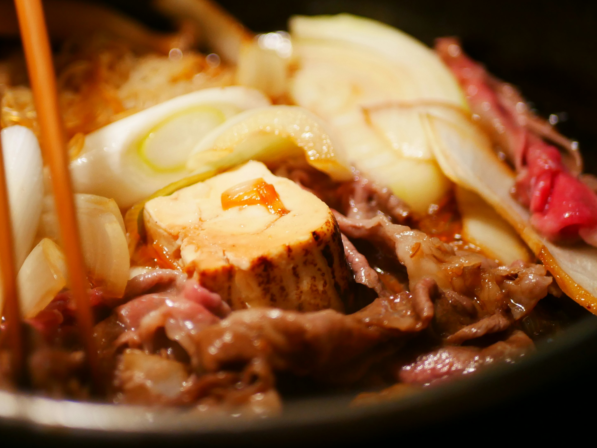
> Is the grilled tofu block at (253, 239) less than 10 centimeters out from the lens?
no
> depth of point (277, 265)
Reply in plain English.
The range from the camera to point (277, 265) is 19.1 centimeters.
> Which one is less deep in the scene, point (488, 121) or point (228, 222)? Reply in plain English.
Comparing point (488, 121) with point (228, 222), the nearer to the camera is point (228, 222).
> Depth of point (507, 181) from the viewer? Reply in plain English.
The range from the camera to point (507, 181) is 23.4 centimeters.
